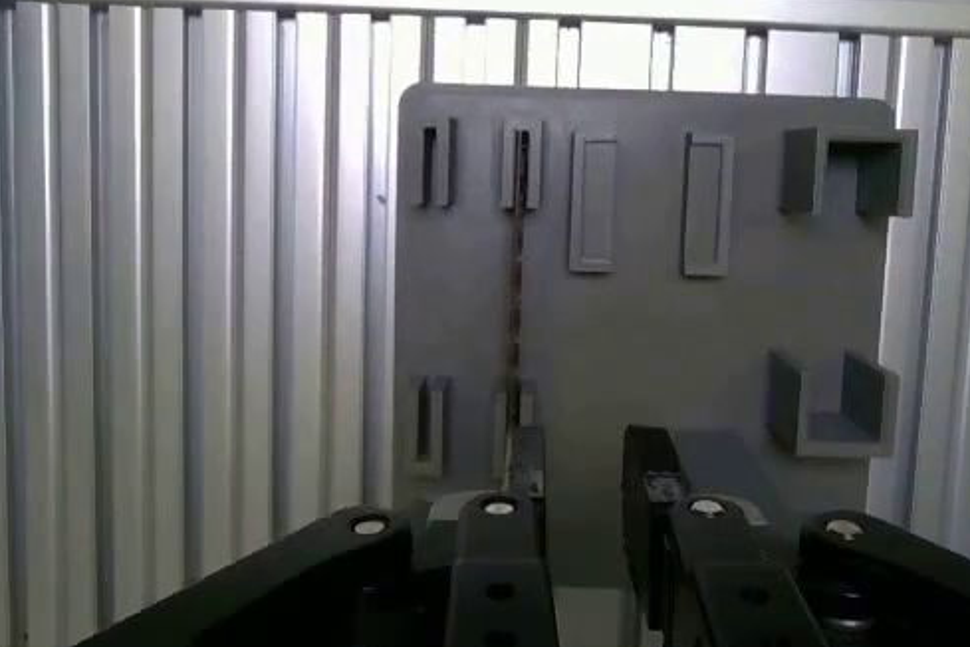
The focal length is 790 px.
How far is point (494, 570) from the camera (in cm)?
9.6
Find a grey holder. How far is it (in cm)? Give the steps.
Position in the image: (853, 429)
Opposite edges: (769, 403), (896, 406)
Apparent size = √((896 − 769)² + (406 − 403)²) = 127 px
True size ≈ 4.8 cm
Depth = focal length × true size / apparent size = 790 × 4.8 / 127 = 29.9 cm
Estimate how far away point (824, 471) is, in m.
0.338
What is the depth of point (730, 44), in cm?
32.9
